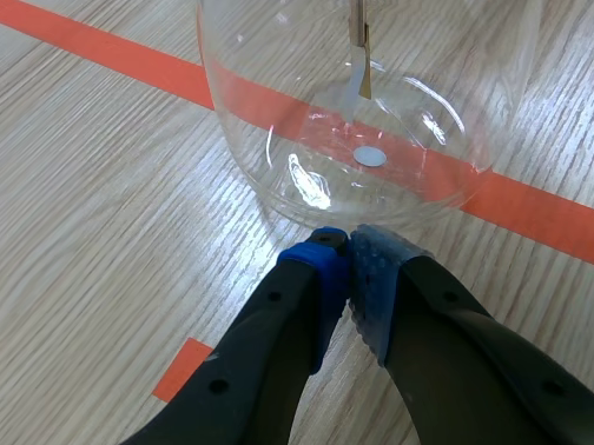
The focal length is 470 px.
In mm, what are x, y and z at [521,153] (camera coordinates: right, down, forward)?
(80, -25, 163)

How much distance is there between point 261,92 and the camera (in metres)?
0.20

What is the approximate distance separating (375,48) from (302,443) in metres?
0.16

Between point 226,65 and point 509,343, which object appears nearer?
point 509,343

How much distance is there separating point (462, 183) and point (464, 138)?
21 mm

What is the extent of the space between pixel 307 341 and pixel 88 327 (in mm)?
91

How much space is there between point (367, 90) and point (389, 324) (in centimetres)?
11.1

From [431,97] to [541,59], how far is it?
0.05 m

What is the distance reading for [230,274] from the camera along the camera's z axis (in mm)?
157

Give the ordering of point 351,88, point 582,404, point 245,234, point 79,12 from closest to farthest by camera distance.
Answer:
point 582,404
point 245,234
point 351,88
point 79,12

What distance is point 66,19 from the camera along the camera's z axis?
0.839 feet

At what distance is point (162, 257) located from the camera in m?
0.17

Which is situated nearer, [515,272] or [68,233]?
[515,272]

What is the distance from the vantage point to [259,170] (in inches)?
6.95

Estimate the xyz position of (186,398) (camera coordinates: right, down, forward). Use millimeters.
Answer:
(-16, 25, 66)

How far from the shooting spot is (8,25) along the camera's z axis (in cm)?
26.2

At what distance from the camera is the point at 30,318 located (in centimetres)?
16.1

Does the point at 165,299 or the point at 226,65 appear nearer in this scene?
the point at 165,299

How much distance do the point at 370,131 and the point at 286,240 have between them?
0.05 meters

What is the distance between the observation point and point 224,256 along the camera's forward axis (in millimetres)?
161

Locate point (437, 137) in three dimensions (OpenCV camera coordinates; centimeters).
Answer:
(5.2, -3.2, 17.1)

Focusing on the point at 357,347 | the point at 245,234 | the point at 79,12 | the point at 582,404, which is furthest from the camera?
the point at 79,12

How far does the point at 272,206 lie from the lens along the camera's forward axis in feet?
0.55
